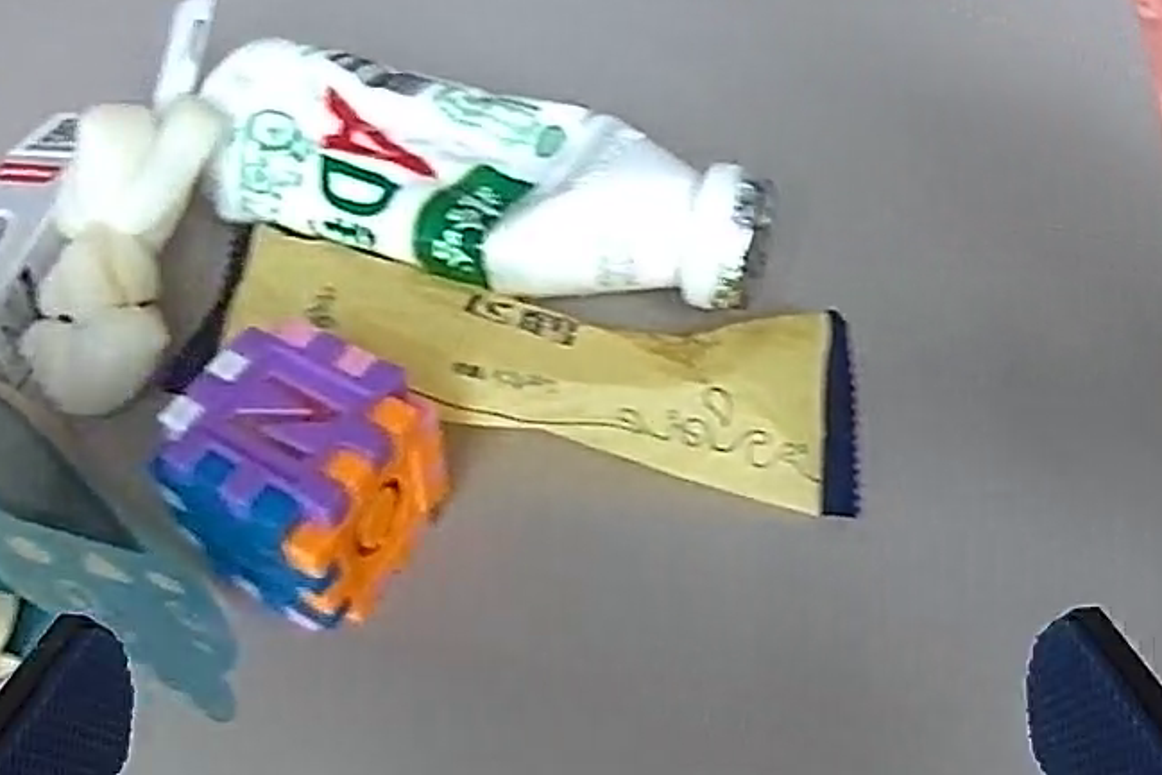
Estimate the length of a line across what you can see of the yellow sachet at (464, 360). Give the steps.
Real size ≈ 13.9 cm
Opposite edges: (220, 324), (852, 419)
Apparent size = √((852 - 220)² + (419 - 324)²) = 639 px
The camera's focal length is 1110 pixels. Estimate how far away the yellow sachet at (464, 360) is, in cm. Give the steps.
Distance = focal length × real size / apparent size = 1110 × 13.9 / 639 = 24.1 cm
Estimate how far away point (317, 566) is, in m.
0.181
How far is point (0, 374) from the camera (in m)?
0.225
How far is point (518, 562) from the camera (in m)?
0.218
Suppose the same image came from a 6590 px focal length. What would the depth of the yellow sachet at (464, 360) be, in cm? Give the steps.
Distance = focal length × real size / apparent size = 6590 × 13.9 / 639 = 143.4 cm
